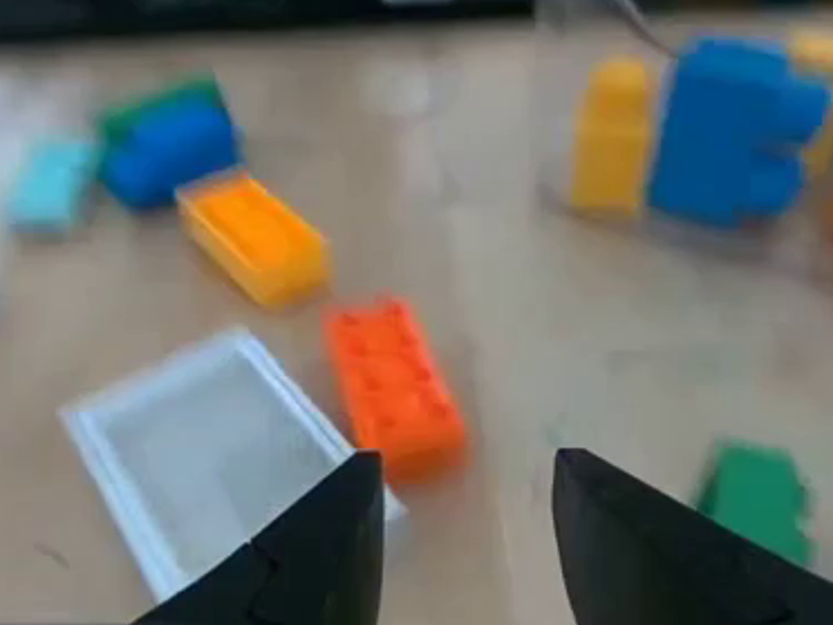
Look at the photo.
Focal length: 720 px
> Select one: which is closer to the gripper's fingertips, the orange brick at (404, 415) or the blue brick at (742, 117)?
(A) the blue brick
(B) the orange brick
B
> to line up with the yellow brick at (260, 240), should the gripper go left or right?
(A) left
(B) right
A
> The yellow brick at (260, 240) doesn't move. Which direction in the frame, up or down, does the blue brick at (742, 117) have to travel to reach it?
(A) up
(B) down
B
